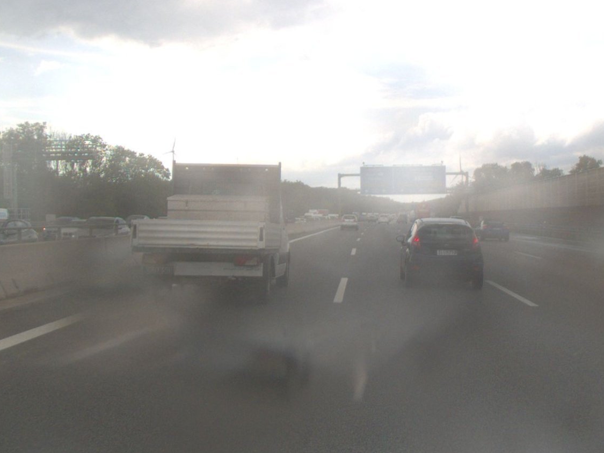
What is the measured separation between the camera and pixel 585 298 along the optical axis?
658 inches

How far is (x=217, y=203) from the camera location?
13920 millimetres

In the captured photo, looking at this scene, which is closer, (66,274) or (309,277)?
(66,274)

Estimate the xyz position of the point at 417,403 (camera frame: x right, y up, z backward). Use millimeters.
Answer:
(959, -1394, -7135)

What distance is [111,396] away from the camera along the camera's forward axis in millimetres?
7422

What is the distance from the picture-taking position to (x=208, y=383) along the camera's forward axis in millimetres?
7862

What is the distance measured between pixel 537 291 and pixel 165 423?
13.1 meters

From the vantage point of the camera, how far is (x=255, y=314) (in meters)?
13.0

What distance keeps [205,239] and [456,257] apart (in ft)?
21.0

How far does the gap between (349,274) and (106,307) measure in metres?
9.51

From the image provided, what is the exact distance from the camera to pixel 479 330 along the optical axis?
1197cm

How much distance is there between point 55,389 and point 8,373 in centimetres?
93

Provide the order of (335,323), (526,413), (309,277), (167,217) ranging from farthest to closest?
(309,277) → (167,217) → (335,323) → (526,413)

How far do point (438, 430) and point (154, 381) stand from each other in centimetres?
301

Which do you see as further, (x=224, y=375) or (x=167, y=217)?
(x=167, y=217)

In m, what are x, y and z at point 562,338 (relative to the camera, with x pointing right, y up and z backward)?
(3.37, -1.39, -11.06)

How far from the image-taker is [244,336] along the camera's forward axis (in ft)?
36.7

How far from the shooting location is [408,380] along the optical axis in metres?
8.08

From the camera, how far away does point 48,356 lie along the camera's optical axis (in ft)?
30.7

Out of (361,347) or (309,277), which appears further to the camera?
(309,277)

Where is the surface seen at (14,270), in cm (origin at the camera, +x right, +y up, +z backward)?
(-485, -71, -1505)

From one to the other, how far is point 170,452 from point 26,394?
2.32 meters

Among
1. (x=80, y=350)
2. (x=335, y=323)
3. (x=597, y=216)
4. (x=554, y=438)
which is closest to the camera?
(x=554, y=438)
